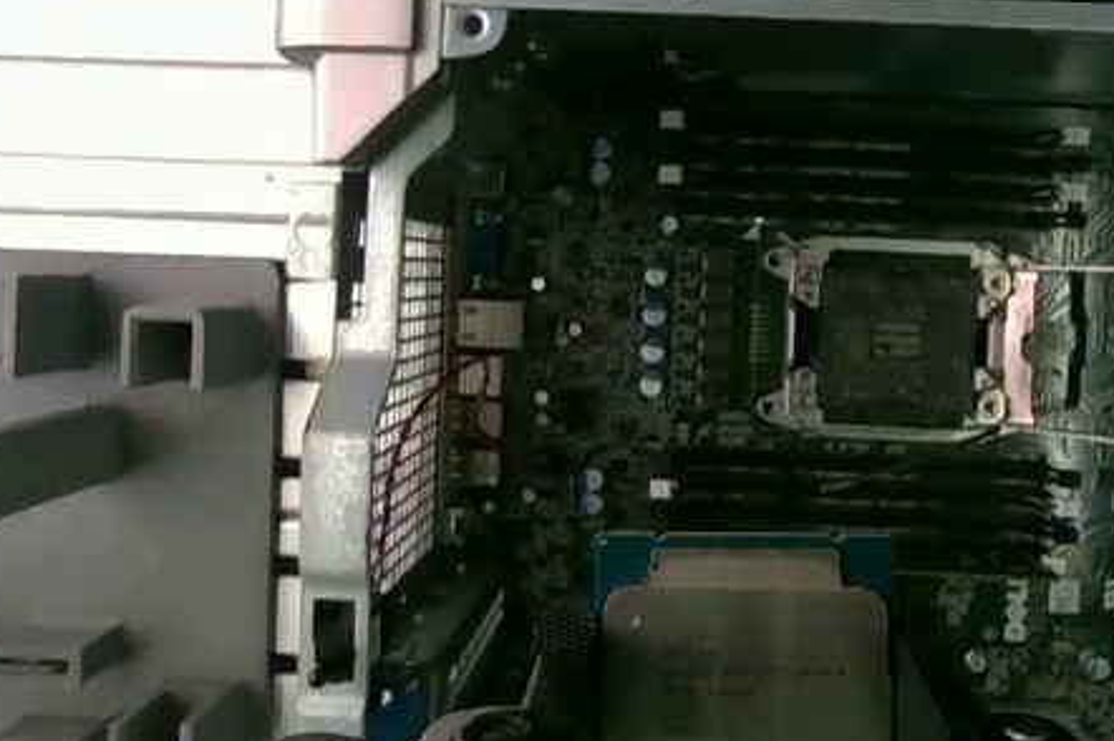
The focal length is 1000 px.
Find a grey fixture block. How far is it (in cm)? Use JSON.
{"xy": [197, 346], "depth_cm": 35.8}
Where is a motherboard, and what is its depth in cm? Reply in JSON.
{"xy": [966, 333], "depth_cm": 37.5}
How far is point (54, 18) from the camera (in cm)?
40.7
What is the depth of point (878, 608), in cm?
14.8
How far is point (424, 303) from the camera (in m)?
0.320
